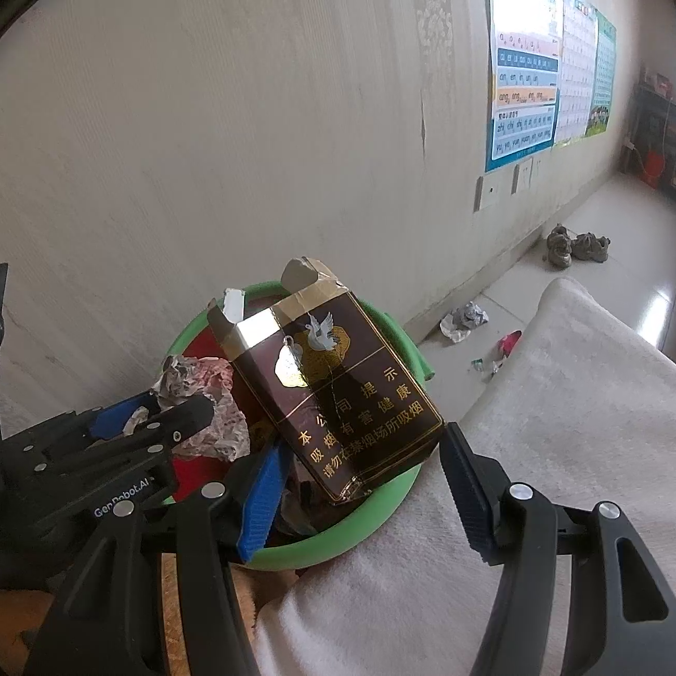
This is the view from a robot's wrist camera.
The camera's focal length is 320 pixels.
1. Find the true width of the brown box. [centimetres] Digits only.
4.7
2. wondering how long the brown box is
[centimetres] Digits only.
7.4
